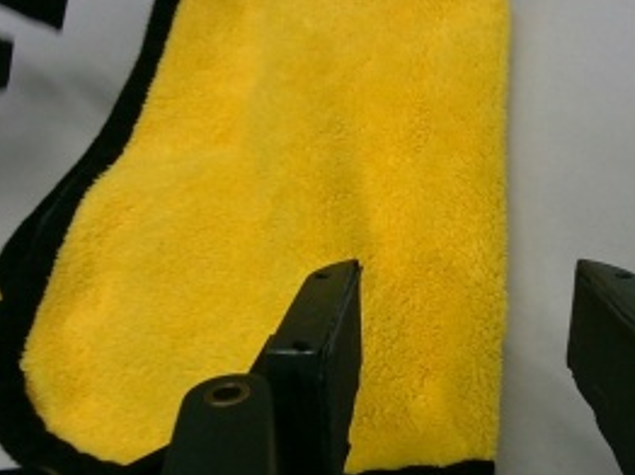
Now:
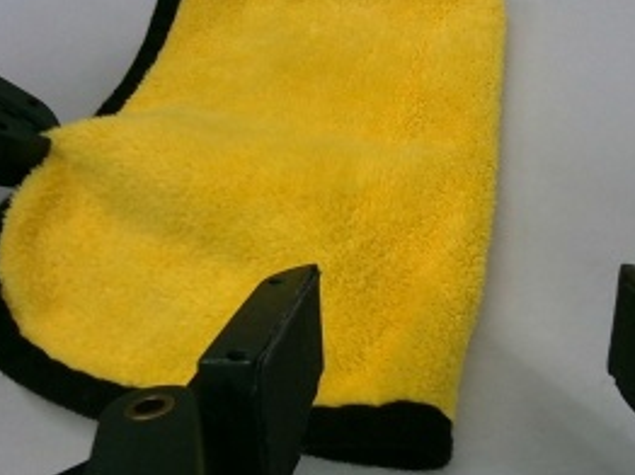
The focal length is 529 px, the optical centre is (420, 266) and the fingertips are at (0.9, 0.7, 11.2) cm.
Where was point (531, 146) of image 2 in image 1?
[541, 152]
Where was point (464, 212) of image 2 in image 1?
[482, 237]
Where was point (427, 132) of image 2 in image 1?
[431, 145]
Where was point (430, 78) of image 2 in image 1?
[432, 86]
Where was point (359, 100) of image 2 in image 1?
[359, 113]
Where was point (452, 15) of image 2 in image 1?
[452, 14]
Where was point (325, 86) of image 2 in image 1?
[325, 98]
